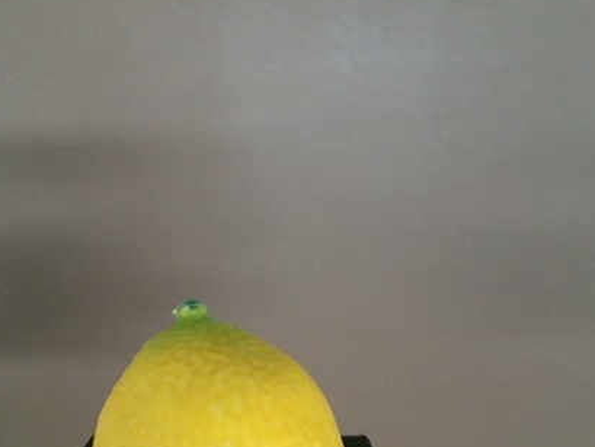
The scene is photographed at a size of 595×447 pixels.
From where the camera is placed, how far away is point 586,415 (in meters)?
0.454

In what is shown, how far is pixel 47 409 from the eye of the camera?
0.383 meters

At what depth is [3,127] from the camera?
1.120 feet

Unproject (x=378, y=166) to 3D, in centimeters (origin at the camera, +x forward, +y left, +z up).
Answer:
(38.4, -5.4, 3.8)

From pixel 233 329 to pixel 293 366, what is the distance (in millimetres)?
19

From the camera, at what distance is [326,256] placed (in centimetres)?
39.2

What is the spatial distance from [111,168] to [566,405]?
1.276 ft

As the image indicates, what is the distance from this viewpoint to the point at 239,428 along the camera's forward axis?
0.116 metres

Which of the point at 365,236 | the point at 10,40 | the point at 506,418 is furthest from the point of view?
the point at 506,418

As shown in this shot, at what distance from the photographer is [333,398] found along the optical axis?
1.361 ft

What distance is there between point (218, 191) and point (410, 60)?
151mm

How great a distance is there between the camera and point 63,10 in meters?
0.334

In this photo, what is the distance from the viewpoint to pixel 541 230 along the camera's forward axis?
41.3cm

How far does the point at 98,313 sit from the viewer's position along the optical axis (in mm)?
374

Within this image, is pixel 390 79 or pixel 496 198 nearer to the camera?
pixel 390 79

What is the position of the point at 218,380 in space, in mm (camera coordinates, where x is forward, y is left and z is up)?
(125, 18, -36)

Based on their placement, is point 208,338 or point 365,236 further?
point 365,236

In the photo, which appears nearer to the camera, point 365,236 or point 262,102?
point 262,102

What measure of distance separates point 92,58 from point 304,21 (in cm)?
13.3

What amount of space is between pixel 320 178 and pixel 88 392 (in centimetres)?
22.1

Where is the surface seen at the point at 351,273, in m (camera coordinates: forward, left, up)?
(0.397, -0.037, -0.035)

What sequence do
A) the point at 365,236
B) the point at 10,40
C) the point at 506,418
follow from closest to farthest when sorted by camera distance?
the point at 10,40
the point at 365,236
the point at 506,418

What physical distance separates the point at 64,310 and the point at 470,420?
314 millimetres
